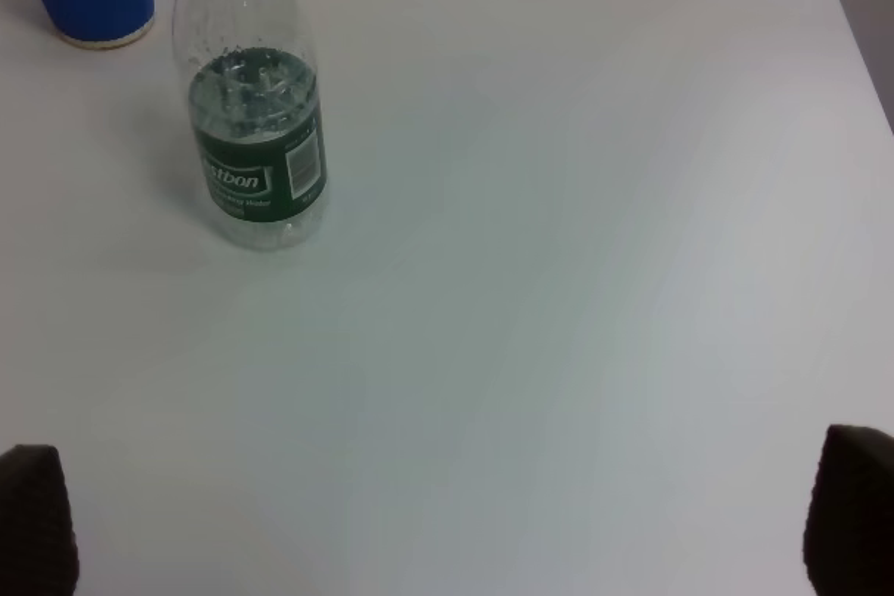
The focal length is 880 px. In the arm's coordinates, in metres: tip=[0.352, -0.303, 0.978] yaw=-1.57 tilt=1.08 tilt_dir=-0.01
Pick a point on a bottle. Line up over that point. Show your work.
Bottle: pixel (255, 134)
Where the gripper would land: below the picture
Gap right in the picture ≈ -0.072 m
Gap up in the picture ≈ 0.243 m
Picture right, in the arm's axes = (cos(yaw), sin(yaw)) = (cos(-1.57), sin(-1.57)) = (0.001, -1.000)
Picture up, in the arm's axes = (-sin(yaw), cos(yaw)) = (1.000, 0.001)
Move = gap right × picture right + gap up × picture up = -0.072 × (0.001, -1.000) + 0.243 × (1.000, 0.001) = (0.243, 0.072) m
Goal = tip + move = (0.352, -0.303) + (0.243, 0.072) = (0.595, -0.231) m
Distance to move = √(0.243² + 0.072²) = 0.253 m
Already lined up (within 0.02 m)? 0.253 ≥ 0.02, so no
